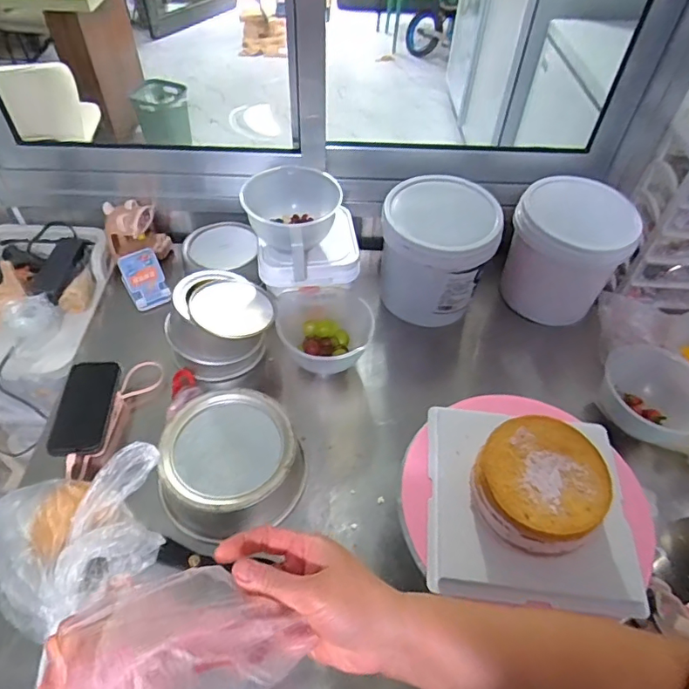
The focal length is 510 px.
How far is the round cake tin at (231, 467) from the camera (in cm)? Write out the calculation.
Edges: (216, 390), (216, 545)
Physical size ~ 21.6 cm
Size in pixels = 545 - 390 = 155 px
Depth = focal length * physical size / size in pixels = 510 * 21.6 / 155 = 71.1 cm
